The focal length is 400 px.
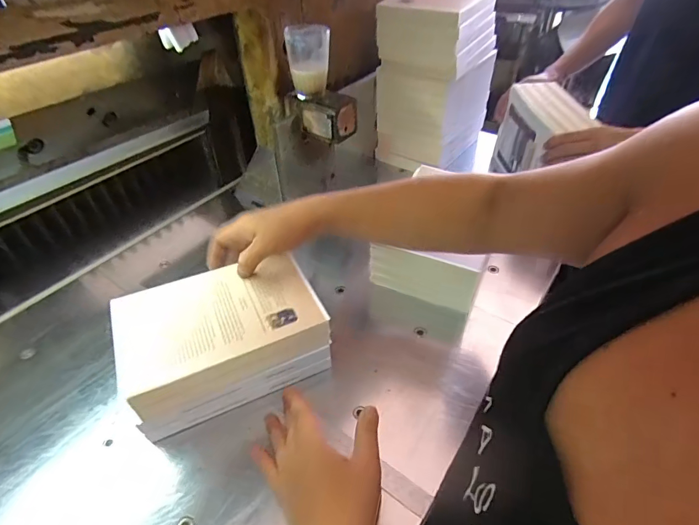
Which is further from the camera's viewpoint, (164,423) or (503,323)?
(503,323)

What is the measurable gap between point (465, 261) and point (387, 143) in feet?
1.43

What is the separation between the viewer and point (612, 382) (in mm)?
186

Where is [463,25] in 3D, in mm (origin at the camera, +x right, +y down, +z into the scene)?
(184, -383, 648)

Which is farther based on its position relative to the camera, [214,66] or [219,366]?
[214,66]

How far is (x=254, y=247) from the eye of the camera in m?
0.47

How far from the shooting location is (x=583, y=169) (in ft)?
1.06

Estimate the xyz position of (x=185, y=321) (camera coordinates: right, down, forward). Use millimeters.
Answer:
(-182, 66, 444)

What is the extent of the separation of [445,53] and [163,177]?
23.72 inches

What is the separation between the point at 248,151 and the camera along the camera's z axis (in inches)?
31.42

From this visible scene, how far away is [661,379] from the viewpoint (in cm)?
16.8

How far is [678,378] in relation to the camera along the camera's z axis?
6.41 inches

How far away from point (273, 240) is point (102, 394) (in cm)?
27.5

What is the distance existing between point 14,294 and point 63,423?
1.183 feet

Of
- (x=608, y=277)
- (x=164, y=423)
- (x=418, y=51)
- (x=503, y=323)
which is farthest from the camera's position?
(x=418, y=51)

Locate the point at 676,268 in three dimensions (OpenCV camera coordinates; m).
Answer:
(0.154, 0.003, 0.189)

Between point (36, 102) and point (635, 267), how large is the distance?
0.58m

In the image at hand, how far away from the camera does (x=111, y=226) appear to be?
76.8 centimetres

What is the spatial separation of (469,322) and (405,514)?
9.95 inches

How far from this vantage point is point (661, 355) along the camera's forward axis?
17.3 centimetres

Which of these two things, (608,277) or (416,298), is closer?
(608,277)

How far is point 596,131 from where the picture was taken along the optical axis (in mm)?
578

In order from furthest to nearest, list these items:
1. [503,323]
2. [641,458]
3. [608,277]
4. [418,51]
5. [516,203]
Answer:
[418,51]
[503,323]
[516,203]
[608,277]
[641,458]
